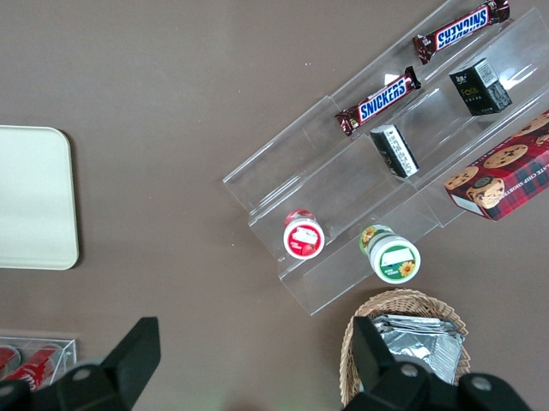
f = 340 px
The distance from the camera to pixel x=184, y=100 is 0.570 m.
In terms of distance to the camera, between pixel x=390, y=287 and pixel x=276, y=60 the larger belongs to pixel x=390, y=287.
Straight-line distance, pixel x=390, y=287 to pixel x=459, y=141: 0.287 m.
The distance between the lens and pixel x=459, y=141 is 0.572 m.
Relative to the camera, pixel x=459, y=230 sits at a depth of 0.622 m.
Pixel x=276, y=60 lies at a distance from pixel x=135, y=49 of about 0.227 m.
